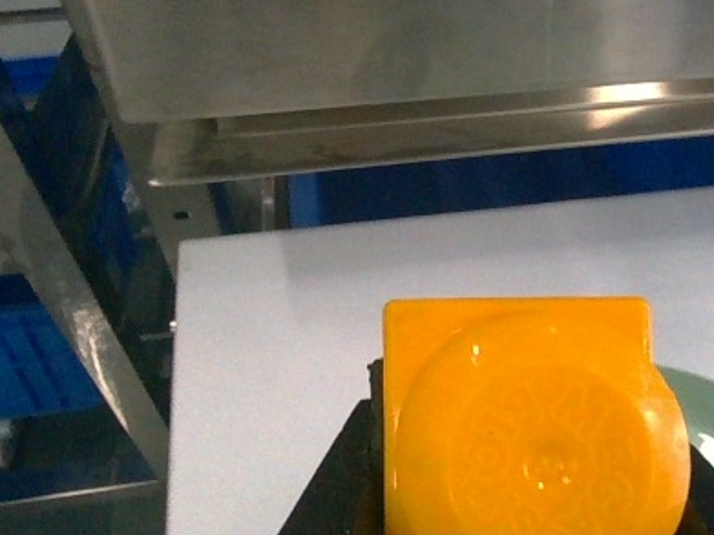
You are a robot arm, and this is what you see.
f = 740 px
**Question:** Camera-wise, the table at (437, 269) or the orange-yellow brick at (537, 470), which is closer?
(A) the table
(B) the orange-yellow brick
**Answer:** (B)

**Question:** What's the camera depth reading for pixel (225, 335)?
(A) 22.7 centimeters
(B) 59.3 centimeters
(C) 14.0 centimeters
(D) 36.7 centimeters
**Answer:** (D)

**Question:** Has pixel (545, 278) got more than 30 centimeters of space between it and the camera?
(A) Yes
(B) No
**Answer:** (A)

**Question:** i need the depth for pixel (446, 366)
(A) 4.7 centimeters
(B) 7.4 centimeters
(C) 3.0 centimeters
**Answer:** (B)

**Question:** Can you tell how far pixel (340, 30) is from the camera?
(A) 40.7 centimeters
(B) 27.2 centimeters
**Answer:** (B)

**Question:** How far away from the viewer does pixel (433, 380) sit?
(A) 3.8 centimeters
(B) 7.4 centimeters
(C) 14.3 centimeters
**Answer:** (B)

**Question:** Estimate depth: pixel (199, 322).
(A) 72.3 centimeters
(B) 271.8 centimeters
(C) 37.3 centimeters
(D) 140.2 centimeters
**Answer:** (C)

